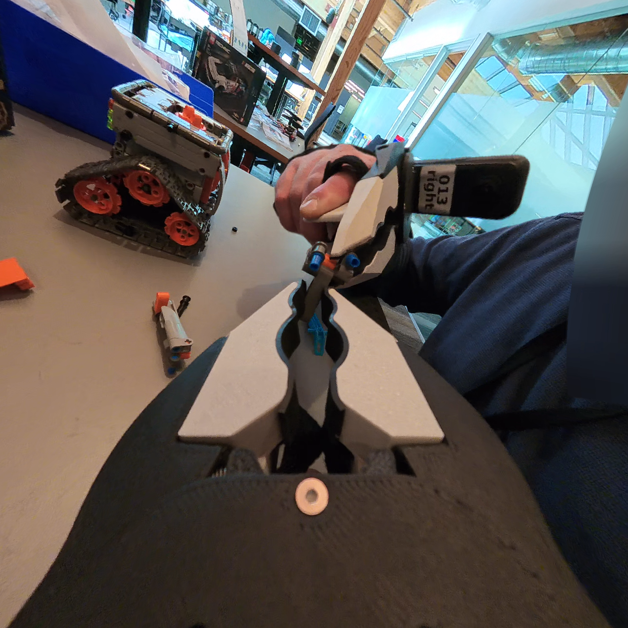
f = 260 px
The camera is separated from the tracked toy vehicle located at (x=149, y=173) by twenty-four centimetres.
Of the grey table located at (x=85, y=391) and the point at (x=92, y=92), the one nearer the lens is the grey table located at (x=85, y=391).
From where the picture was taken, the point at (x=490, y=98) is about three hundred twenty-nine centimetres away.
